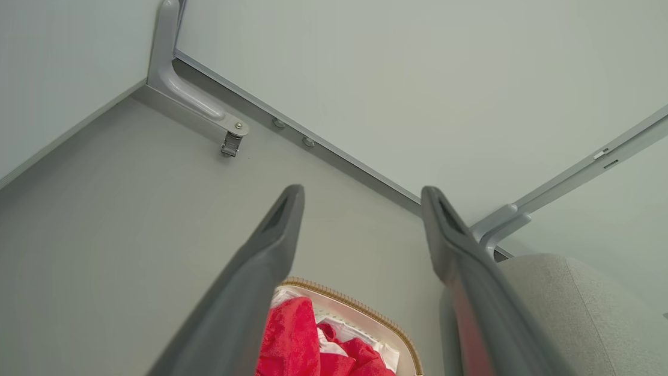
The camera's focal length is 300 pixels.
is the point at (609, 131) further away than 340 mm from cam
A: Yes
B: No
A
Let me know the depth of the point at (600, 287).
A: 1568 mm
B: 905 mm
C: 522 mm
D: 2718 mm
C
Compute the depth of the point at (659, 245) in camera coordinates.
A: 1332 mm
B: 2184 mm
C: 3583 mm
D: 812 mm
D
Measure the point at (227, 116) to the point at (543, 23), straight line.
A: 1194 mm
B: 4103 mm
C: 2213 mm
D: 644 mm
D
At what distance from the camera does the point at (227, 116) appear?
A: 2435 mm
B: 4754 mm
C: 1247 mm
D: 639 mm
D
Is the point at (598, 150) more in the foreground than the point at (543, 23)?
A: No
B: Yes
A
